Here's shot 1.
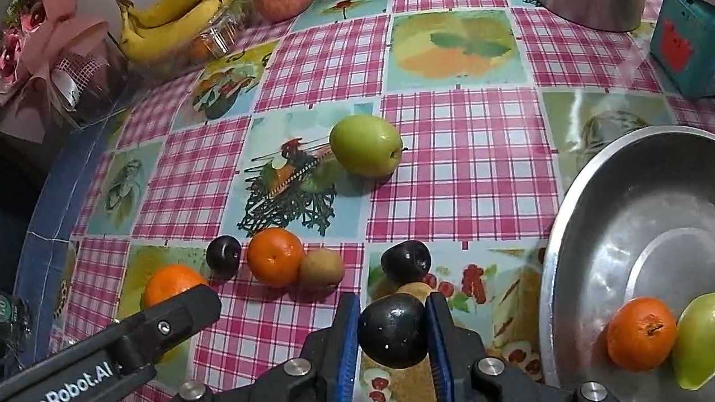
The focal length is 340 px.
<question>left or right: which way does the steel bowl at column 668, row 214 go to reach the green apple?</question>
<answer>Left</answer>
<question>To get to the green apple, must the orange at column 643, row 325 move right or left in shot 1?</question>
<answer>Left</answer>
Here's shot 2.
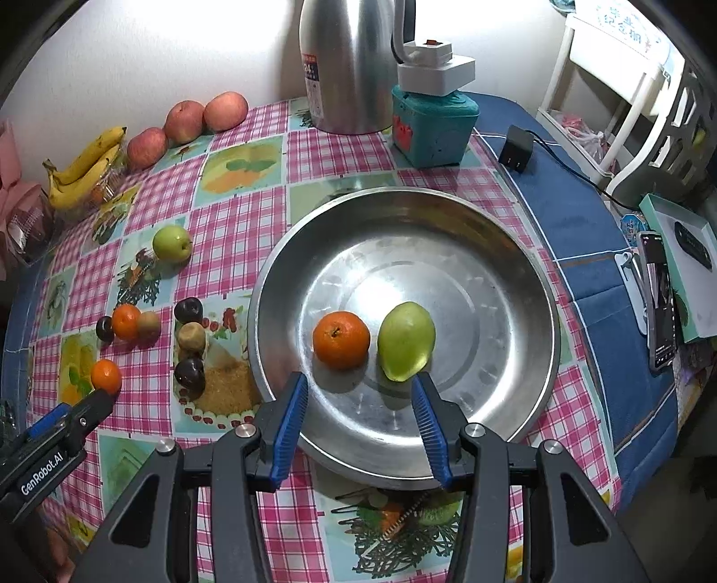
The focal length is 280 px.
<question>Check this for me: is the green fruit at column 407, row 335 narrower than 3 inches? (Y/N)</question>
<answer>Y</answer>
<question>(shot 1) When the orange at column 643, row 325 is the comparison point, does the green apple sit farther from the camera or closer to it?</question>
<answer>Farther</answer>
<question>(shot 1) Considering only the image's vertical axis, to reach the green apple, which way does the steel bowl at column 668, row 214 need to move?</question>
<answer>Up</answer>
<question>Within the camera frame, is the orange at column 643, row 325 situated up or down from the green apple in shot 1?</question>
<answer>Down</answer>
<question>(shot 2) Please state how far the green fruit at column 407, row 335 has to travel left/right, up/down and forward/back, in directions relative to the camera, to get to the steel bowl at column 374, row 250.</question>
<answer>Left by 0.6 inches, up by 2.6 inches, forward by 2.6 inches</answer>
